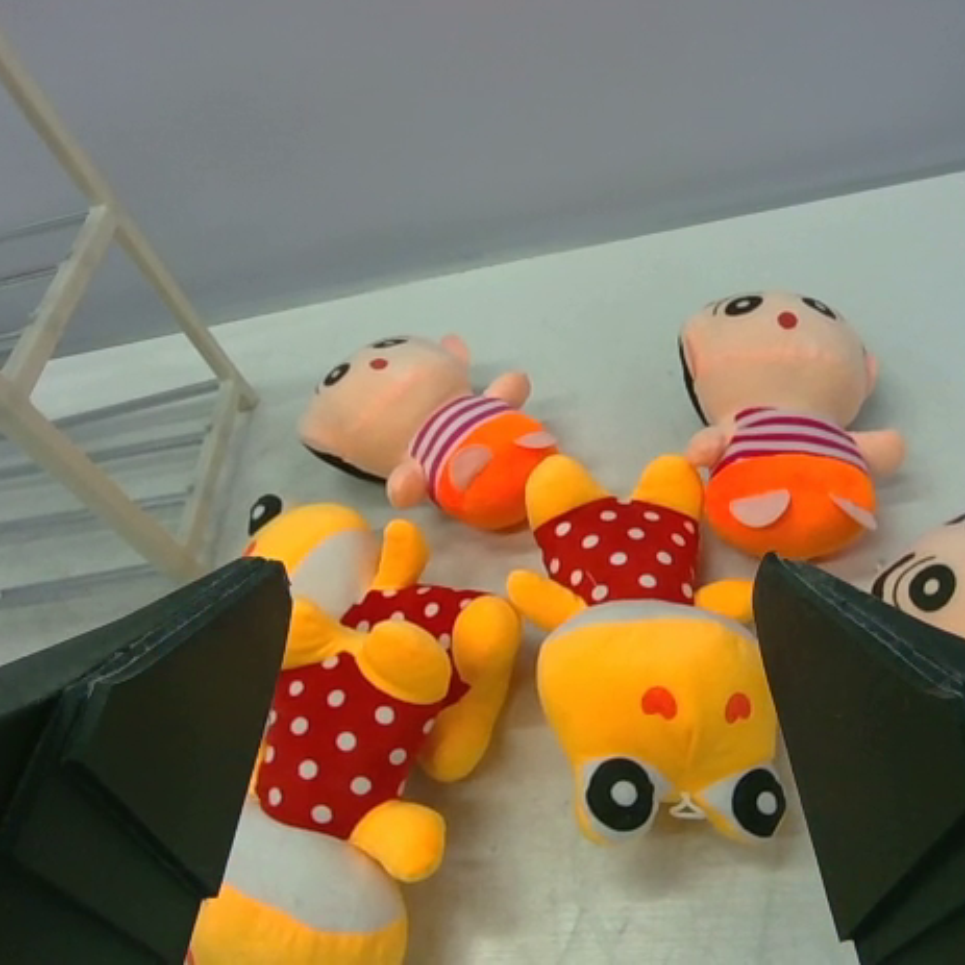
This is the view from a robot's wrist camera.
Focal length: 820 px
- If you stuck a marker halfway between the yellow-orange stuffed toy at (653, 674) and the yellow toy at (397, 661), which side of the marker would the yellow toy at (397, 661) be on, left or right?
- left
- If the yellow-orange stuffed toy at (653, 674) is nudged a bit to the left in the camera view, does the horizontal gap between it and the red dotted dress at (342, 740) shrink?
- yes
